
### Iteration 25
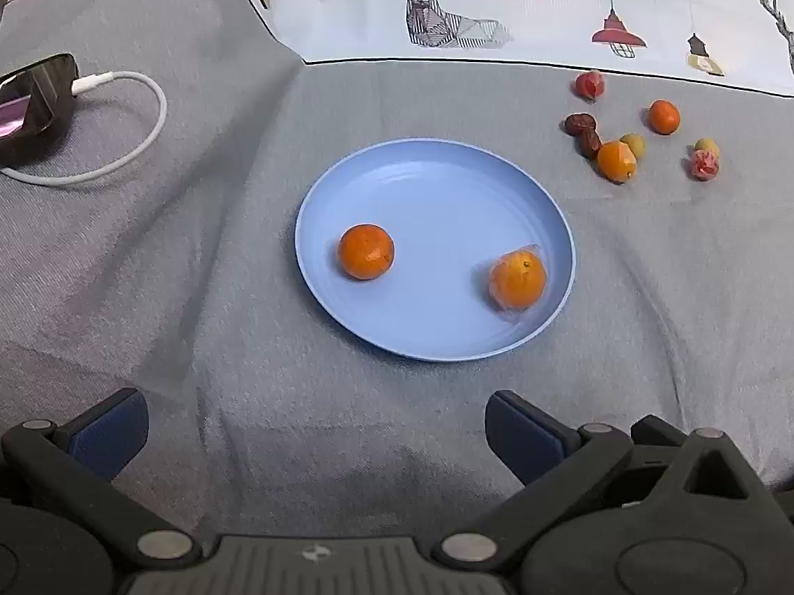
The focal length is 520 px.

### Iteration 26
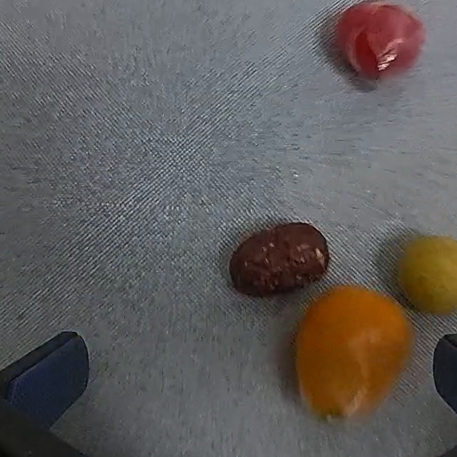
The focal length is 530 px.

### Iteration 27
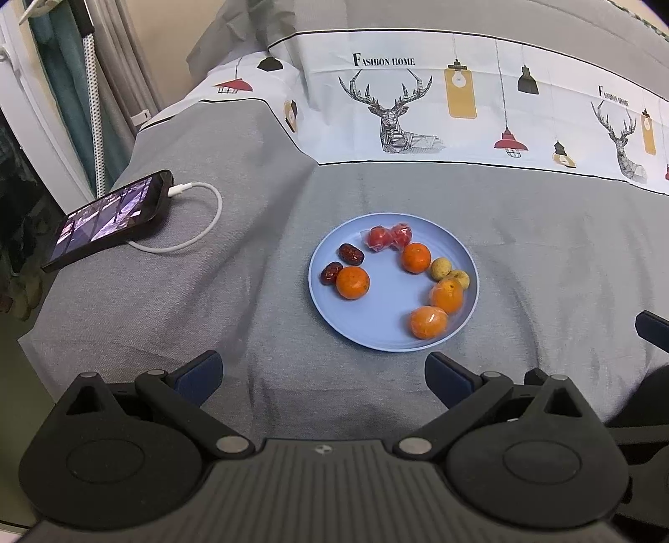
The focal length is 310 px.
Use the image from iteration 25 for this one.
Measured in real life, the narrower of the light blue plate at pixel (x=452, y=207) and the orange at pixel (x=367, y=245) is the orange.
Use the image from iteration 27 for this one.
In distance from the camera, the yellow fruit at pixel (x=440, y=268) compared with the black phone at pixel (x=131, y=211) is farther.
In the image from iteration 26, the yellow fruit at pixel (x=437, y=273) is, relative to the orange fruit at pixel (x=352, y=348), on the right.
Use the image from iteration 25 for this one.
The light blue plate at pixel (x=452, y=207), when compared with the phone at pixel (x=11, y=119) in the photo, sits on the right.
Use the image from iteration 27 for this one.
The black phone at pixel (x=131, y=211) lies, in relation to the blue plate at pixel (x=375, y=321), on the left side of it in the image.
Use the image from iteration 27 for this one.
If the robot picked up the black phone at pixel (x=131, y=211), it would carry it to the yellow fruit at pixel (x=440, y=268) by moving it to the right in the frame.
